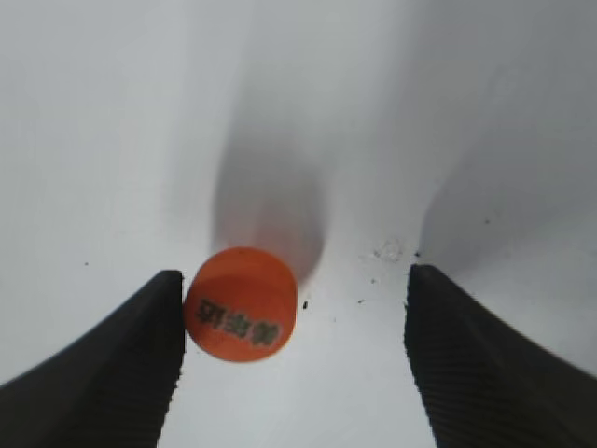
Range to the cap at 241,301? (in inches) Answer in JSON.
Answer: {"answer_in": 4.0}
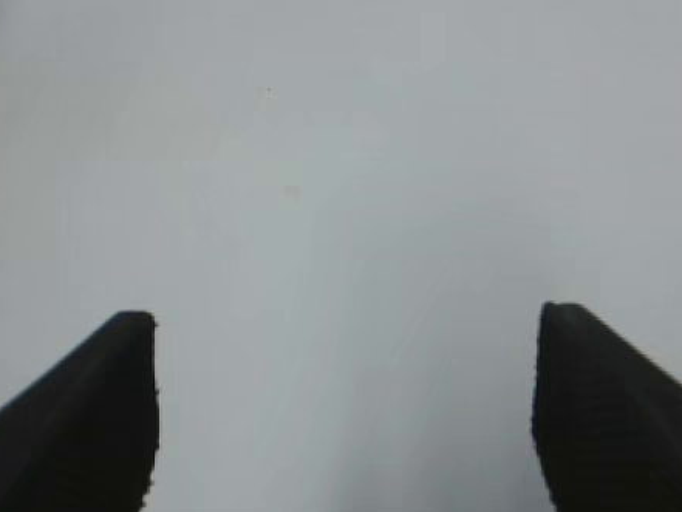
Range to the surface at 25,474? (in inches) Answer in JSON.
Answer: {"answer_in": 3.1}
